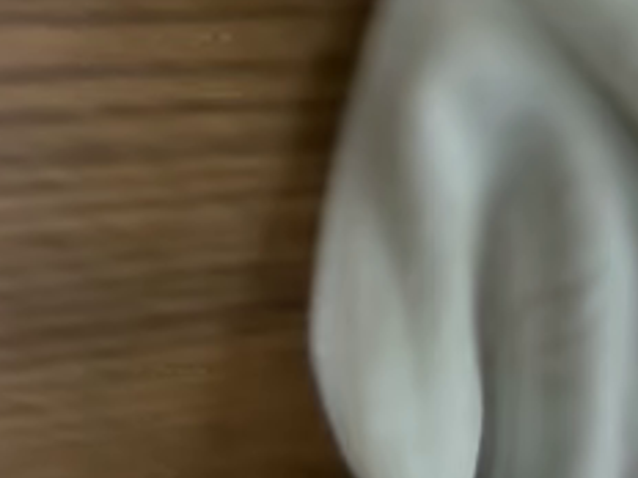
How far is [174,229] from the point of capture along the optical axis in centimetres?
8.8

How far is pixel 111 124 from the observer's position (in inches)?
3.35

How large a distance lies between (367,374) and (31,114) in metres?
0.041

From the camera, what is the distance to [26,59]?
3.25 inches

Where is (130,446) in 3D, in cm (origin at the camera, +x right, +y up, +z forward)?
(-1.8, -2.1, 9.2)

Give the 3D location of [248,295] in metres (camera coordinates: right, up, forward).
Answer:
(-0.007, -0.006, 0.091)

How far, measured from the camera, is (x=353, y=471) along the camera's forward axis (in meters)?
0.097

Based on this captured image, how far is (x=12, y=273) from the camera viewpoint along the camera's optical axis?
8.6 cm

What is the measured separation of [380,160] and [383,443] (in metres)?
0.030

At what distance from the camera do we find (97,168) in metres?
0.086

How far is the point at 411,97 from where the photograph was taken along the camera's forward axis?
0.293ft

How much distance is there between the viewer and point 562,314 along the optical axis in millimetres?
97

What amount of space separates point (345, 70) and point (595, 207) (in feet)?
0.104

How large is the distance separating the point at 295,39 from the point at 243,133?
1.0 cm

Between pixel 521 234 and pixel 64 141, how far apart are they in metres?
0.047

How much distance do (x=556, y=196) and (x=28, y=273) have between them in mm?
54

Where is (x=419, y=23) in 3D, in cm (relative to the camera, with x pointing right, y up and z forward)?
(1.0, 2.2, 8.9)

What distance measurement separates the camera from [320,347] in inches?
3.66
